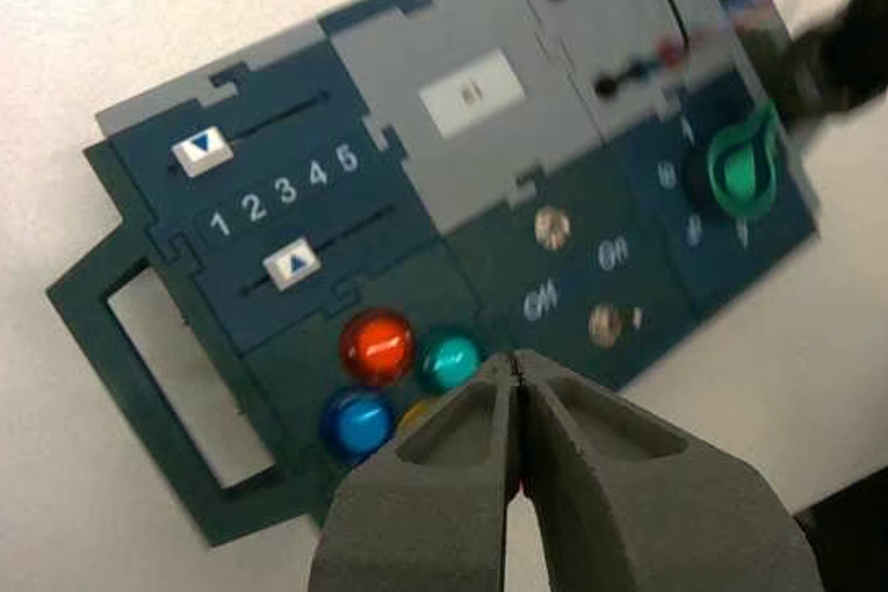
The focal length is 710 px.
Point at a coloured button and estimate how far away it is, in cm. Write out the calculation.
Pixel: (376, 347)
Edges: (344, 364), (412, 330)
Apparent size = sqrt((412 - 344)^2 + (364 - 330)^2) = 76 px
Physical size: about 3.1 cm
Depth = focal length * physical size / apparent size = 710 * 3.1 / 76 = 29.0 cm
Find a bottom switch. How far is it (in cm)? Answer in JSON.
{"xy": [604, 326], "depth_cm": 34.2}
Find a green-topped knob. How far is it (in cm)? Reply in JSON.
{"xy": [741, 170], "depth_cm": 36.2}
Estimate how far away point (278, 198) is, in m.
0.29
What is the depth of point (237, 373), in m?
0.28
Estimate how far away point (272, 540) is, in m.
0.35
